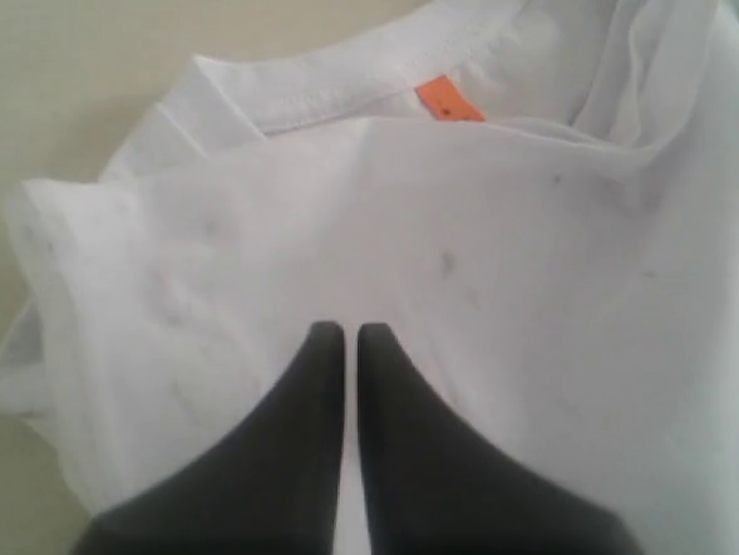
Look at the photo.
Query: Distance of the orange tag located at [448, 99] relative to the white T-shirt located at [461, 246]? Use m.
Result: 0.056
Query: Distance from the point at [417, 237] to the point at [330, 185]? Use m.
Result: 0.035
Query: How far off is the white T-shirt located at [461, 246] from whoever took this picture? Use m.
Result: 0.215
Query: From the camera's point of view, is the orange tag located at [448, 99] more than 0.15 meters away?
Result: Yes
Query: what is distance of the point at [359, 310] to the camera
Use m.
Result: 0.202
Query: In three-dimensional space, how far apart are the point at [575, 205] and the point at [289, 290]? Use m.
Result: 0.106
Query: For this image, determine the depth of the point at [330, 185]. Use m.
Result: 0.209
